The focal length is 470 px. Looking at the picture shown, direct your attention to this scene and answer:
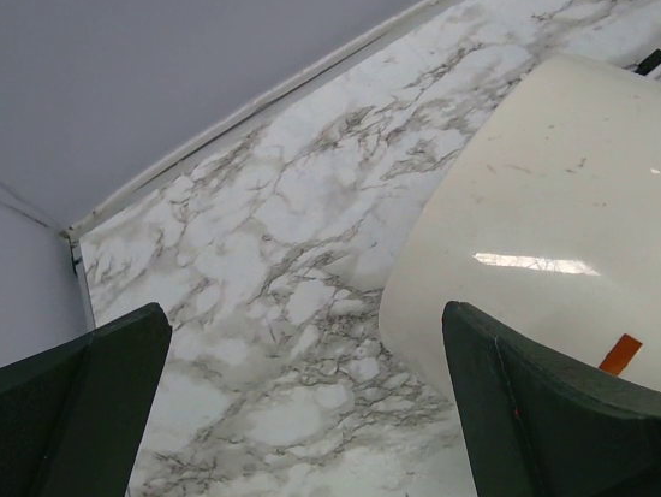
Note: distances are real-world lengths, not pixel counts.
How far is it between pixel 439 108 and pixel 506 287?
368mm

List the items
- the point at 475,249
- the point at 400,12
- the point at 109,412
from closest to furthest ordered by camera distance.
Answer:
the point at 109,412
the point at 475,249
the point at 400,12

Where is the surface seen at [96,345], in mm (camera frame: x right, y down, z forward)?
(-53, 22, 105)

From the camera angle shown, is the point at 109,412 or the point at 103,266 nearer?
the point at 109,412

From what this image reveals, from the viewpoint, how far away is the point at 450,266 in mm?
231

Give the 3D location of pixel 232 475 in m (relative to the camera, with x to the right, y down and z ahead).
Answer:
(-0.098, 0.227, 0.465)

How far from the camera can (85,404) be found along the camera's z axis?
9.9 cm

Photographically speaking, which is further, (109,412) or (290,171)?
(290,171)

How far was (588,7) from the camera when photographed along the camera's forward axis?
0.520 metres

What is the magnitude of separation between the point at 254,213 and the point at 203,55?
0.196m

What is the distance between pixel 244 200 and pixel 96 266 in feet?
0.739

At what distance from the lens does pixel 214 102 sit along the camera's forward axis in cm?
61.6

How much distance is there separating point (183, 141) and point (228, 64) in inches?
5.04

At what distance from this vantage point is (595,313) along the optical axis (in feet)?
0.640

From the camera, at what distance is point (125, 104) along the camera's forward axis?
569 millimetres

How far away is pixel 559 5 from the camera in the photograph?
1.750ft

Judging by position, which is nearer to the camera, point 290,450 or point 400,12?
point 290,450

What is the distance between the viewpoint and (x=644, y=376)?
185mm

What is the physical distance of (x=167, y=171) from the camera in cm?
64.6

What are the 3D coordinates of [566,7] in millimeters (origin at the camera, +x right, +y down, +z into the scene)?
(265, -270, 529)

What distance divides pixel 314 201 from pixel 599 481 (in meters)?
0.493

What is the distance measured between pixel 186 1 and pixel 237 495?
20.09 inches

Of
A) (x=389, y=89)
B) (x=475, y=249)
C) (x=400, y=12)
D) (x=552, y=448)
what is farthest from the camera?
(x=400, y=12)
